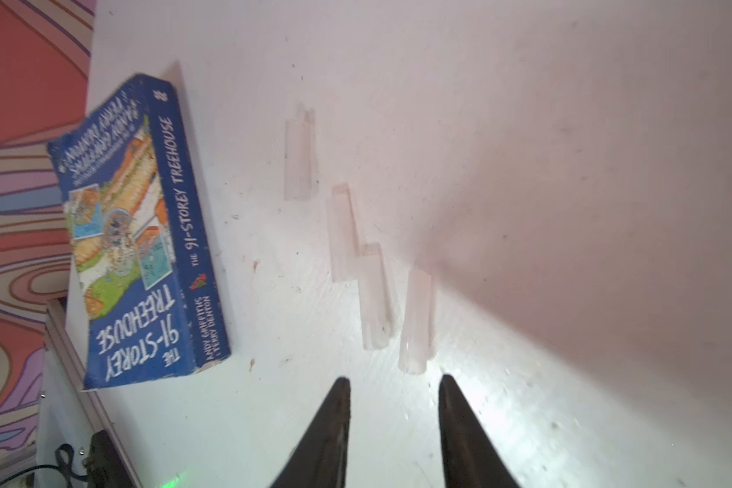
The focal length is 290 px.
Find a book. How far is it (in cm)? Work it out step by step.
Position in the image: (120, 163)
Edges: (114, 93), (158, 378)
Apparent span = √((158 − 114)² + (378 − 93)²) = 288 px
True span ≈ 19.4 cm
Distance = focal length × true span ÷ apparent span = 290 × 19.4 ÷ 288 = 19.5 cm
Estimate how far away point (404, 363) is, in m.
0.14
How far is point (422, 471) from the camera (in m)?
0.14
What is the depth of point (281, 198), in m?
0.17
